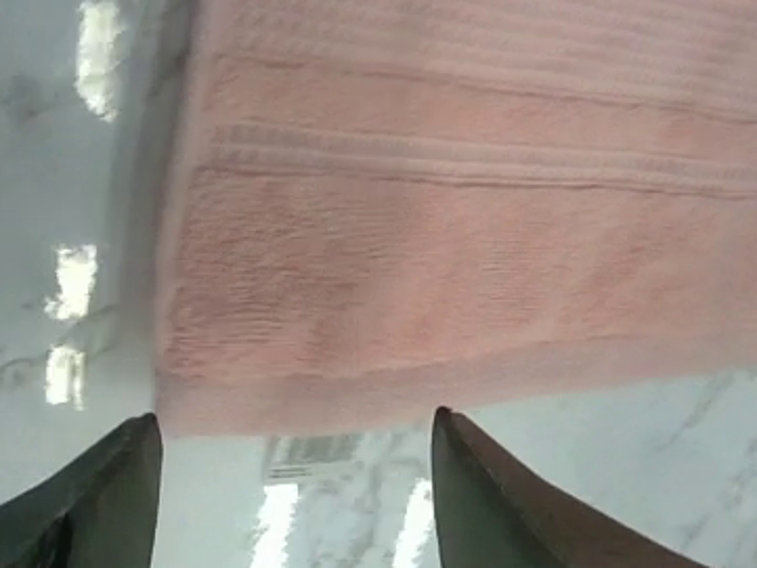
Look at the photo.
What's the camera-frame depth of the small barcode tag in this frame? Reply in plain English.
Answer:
The small barcode tag sits about 224 millimeters away.
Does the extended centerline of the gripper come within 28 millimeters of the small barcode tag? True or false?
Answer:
False
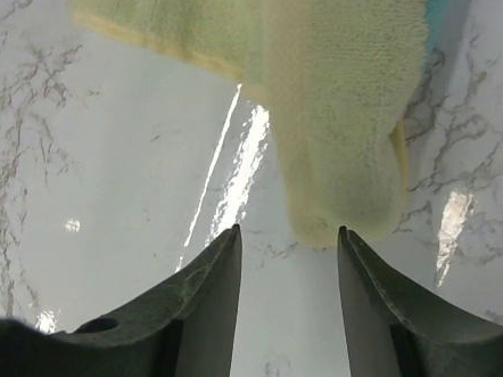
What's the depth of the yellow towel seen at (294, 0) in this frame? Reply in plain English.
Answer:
The yellow towel sits about 143 millimeters away.
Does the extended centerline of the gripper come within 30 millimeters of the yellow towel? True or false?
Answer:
False
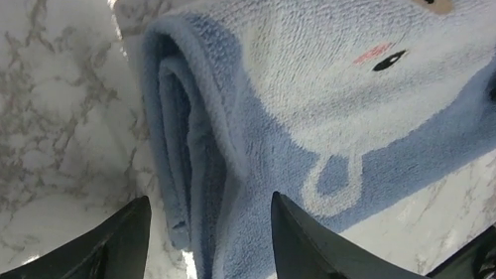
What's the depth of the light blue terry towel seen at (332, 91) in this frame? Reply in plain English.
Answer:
The light blue terry towel sits about 148 millimeters away.
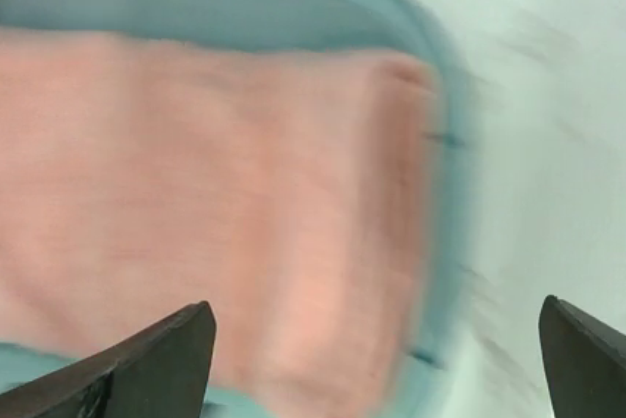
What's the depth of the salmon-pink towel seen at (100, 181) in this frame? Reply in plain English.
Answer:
The salmon-pink towel sits about 326 millimeters away.
